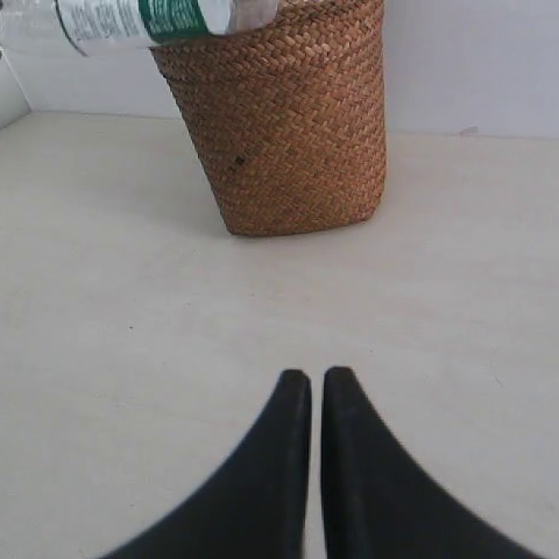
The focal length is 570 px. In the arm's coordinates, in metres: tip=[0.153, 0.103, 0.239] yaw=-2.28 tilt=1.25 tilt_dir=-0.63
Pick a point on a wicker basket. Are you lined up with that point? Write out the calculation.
Wicker basket: at (281, 101)
Where the gripper would land if it went straight down: below the image
Gap right in the image ~ -0.053 m
Gap up in the image ~ 0.395 m
Image right, in the arm's axes = (cos(yaw), sin(yaw)) = (cos(-2.28), sin(-2.28)) = (-0.651, -0.759)
Image up, in the arm's axes = (-sin(yaw), cos(yaw)) = (0.759, -0.651)
Move = gap right * image right + gap up * image up = -0.053 * (-0.651, -0.759) + 0.395 * (0.759, -0.651) = (0.334, -0.217) m
New position = tip + move = (0.153, 0.103) + (0.334, -0.217) = (0.487, -0.114) m
Length of the move = sqrt(0.334**2 + (-0.217)**2) = 0.398 m
Lined up (within 0.02 m)? 0.398 >= 0.02, so no
